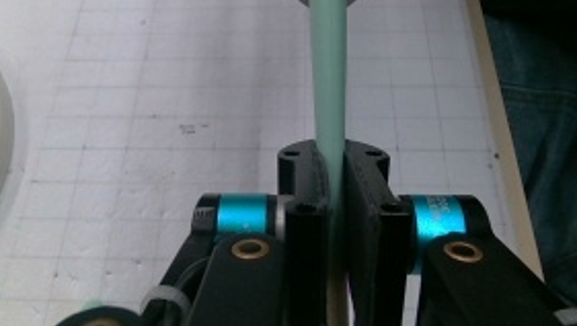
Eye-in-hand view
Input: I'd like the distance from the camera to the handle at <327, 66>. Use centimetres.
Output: Around 9.1 cm
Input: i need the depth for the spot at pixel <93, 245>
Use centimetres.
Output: Around 21.4 cm
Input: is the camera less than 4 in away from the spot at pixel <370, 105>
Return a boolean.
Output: False
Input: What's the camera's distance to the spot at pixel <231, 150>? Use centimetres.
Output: Around 23.3 cm
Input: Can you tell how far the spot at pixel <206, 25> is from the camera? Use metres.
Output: Around 0.268 m
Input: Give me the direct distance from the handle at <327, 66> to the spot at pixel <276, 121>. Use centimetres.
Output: Around 14.9 cm
